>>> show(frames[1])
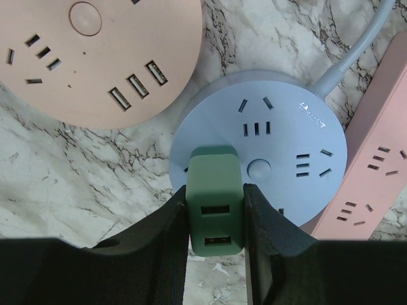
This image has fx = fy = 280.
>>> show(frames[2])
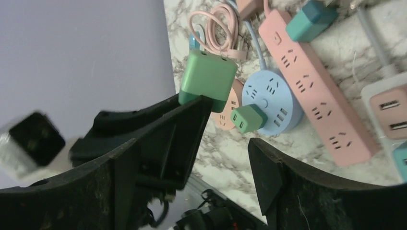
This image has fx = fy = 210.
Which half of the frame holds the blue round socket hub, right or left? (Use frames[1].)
right
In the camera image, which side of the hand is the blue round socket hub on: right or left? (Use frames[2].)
right
